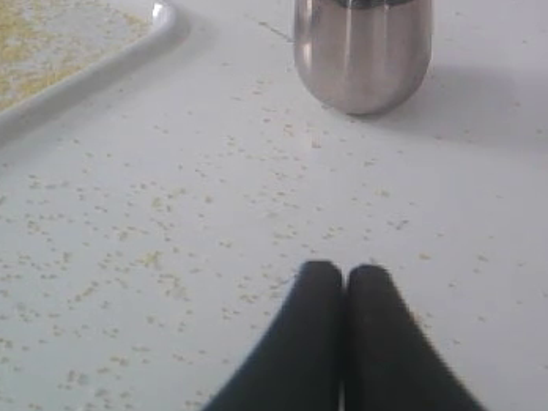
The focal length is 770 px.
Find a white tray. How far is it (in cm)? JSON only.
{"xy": [96, 21], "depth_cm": 52.8}
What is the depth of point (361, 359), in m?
0.086
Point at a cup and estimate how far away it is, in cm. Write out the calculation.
Pixel: (362, 10)
Edges: (295, 27), (430, 27)
Apparent size = 430 - 295 = 135 px
Physical size ≈ 7.5 cm
Distance = focal length × physical size / apparent size = 770 × 7.5 / 135 = 42.8 cm
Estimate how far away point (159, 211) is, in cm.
38.9
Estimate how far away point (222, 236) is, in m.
0.375
